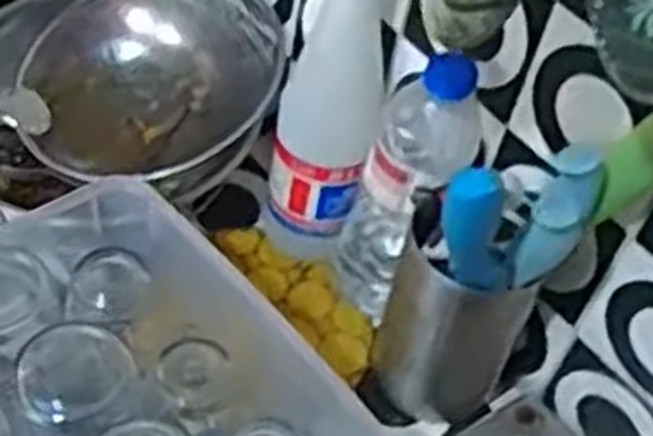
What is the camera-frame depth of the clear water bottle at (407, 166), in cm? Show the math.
Opposite edges: (474, 63), (340, 289)
Actual size parallel to the image plane ≈ 17.6 cm
Size in the image = sqrt((474 - 340)^2 + (289 - 63)^2) = 263 px
Focal length ≈ 1090 px
Depth = focal length * actual size / size in the image = 1090 * 17.6 / 263 = 72.9 cm
